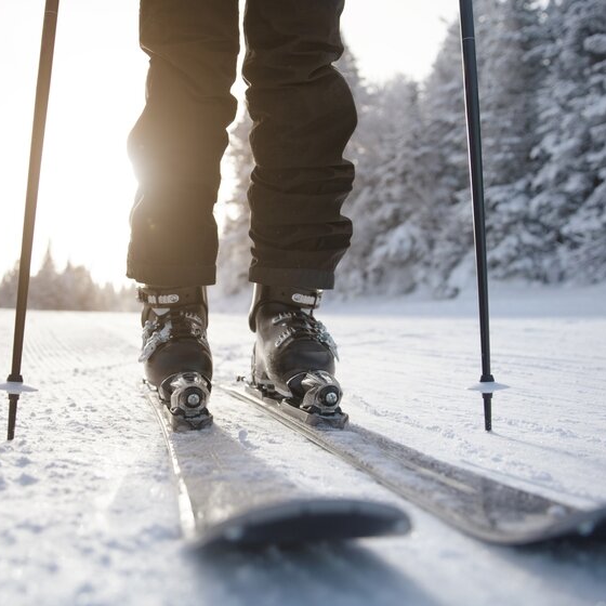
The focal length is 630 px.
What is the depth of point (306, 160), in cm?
105.4
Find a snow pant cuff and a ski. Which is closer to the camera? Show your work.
Snow pant cuff: pixel (172, 274), depth ≈ 103.6 cm
Ski: pixel (486, 493), depth ≈ 79.8 cm
Comparison: 79.8 < 103.6
Answer: ski
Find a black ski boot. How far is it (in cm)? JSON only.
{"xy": [178, 352], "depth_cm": 100.9}
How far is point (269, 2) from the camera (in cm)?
105.1
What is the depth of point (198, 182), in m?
1.05
